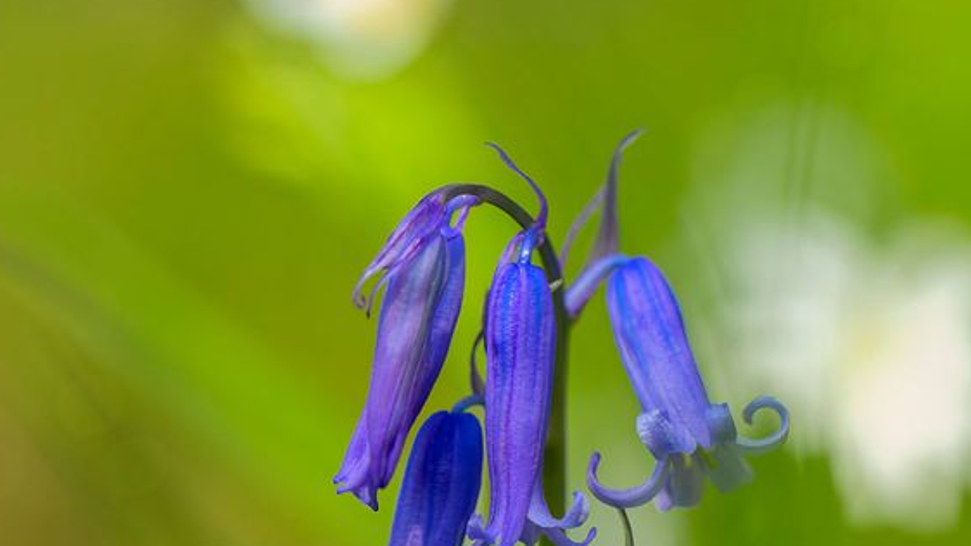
Determine the length of the drooping flower bell @ (519,401). I need it in cm. No need to be exact. Leave out the unit.
2

